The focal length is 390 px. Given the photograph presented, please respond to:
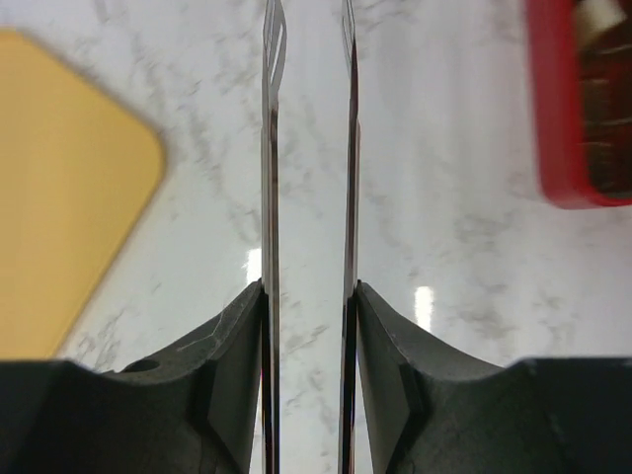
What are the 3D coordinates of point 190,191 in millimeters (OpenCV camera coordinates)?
(-106, -40, 328)

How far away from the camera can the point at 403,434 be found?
2.70 inches

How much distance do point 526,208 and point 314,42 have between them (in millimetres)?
205

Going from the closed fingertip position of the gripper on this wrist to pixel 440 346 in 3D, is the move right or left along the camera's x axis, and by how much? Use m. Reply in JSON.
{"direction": "right", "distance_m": 0.030}

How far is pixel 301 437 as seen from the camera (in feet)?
1.043

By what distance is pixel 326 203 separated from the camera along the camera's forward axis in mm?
306

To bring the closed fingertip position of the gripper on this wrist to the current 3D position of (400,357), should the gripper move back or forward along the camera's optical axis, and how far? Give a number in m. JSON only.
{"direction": "back", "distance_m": 0.071}

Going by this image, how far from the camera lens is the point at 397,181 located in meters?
0.295

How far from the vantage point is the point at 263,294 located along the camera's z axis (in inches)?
5.22

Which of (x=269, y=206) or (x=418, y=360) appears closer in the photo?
(x=418, y=360)

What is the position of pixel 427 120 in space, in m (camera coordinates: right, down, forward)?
(0.085, -0.088, 0.289)

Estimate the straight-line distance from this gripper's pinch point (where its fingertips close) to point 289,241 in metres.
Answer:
0.166

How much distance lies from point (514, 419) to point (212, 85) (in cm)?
33.5

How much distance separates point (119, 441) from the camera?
1.73 inches

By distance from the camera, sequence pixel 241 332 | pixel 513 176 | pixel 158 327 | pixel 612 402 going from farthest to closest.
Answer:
pixel 158 327, pixel 513 176, pixel 241 332, pixel 612 402

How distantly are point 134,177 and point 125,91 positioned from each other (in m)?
0.076

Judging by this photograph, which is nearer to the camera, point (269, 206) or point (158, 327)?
point (269, 206)

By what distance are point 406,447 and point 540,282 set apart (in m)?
0.257

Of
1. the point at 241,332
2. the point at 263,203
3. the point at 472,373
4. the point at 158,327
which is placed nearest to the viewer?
the point at 472,373

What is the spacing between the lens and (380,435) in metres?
0.092

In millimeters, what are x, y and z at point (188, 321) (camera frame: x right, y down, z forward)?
(-109, 72, 333)

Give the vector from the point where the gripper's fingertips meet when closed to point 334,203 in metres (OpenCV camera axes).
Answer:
(0.018, -0.048, 0.156)

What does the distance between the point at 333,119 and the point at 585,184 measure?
17.4 cm

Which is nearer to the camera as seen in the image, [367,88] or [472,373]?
[472,373]

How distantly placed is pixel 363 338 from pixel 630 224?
0.839ft

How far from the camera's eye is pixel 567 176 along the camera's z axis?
23.1 centimetres

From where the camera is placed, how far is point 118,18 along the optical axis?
1.099 feet
